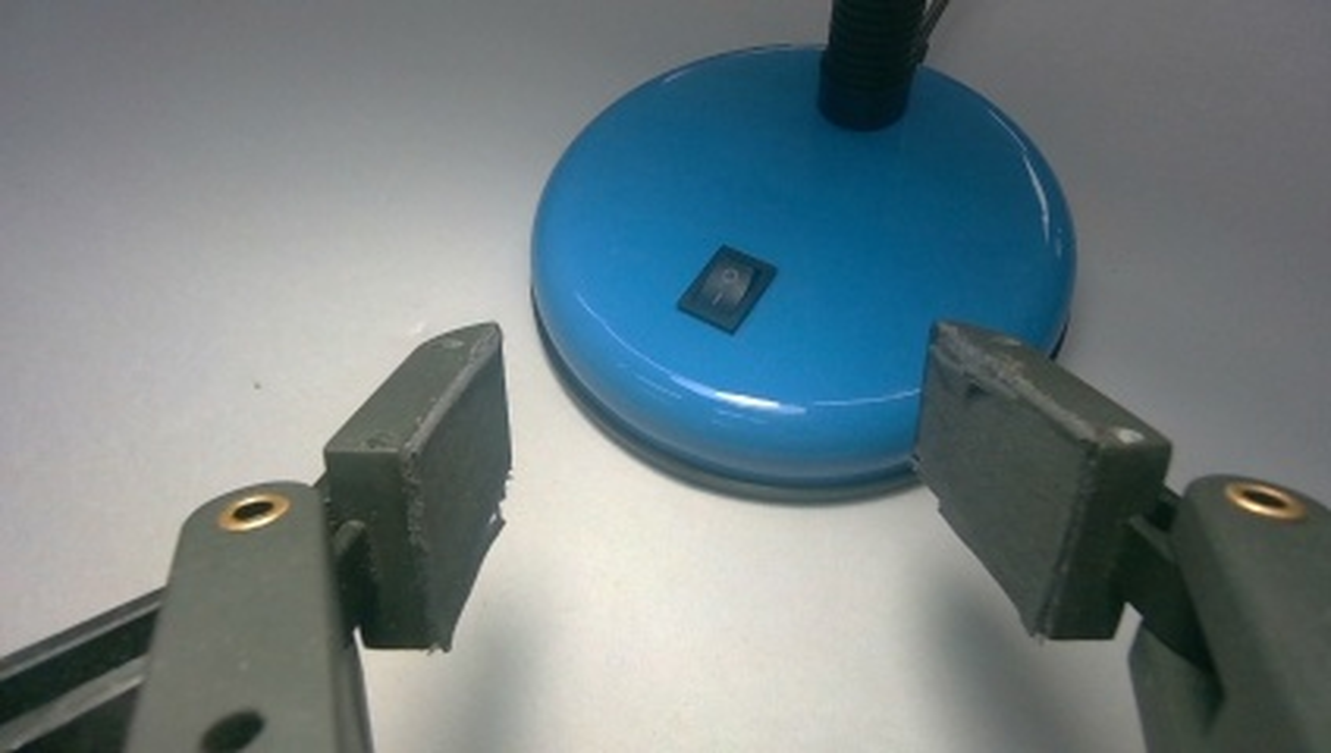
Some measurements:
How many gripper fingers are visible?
Two
width of the black rocker switch located at column 723, row 283?
approx. 1.5 cm
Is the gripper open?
Yes, it's open.
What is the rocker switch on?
The rocker switch is on the round blue base.
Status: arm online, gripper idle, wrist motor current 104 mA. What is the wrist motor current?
The wrist motor current is 104 mA.
